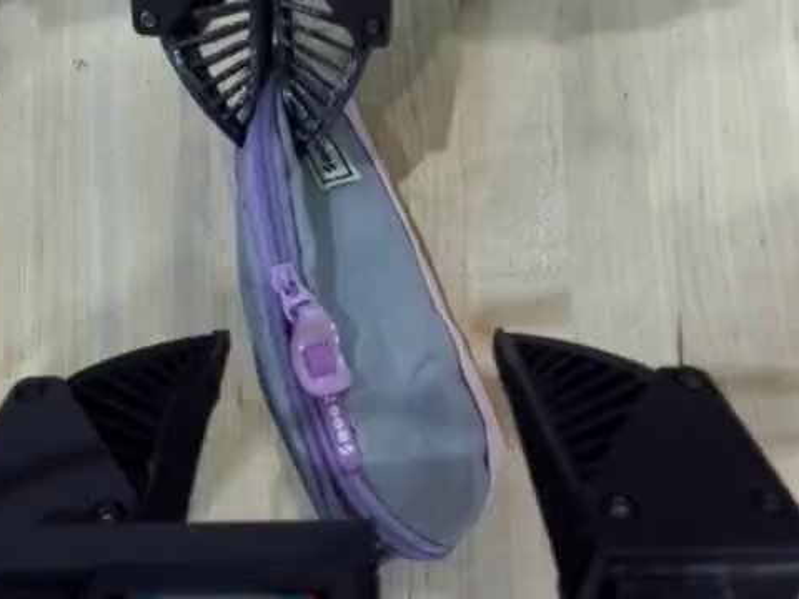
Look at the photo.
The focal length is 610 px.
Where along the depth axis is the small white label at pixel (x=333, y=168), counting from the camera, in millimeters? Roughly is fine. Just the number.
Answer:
258
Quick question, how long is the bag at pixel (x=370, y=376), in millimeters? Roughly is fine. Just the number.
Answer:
172
